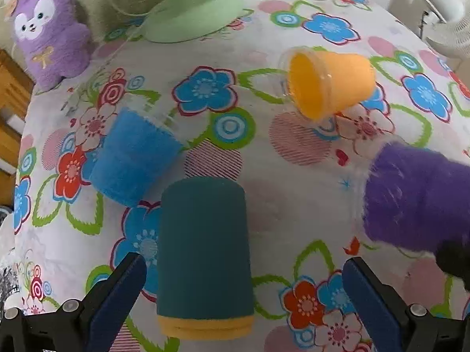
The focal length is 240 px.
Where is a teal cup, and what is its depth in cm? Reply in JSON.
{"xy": [204, 258], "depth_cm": 14.2}
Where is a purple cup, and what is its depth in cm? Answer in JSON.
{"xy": [426, 199], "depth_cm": 9.4}
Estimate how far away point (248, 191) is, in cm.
21.1
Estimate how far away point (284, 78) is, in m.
0.26
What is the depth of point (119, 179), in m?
0.17
